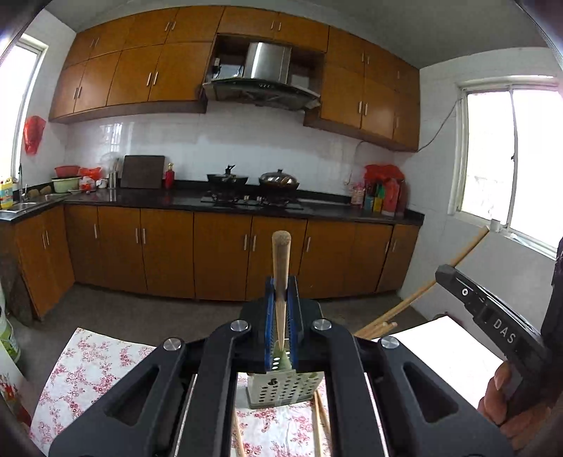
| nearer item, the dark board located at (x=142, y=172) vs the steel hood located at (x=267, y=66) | the steel hood |
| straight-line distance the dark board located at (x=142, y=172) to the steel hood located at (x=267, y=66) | 1.3 meters |
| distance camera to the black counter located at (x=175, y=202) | 1.3 meters |
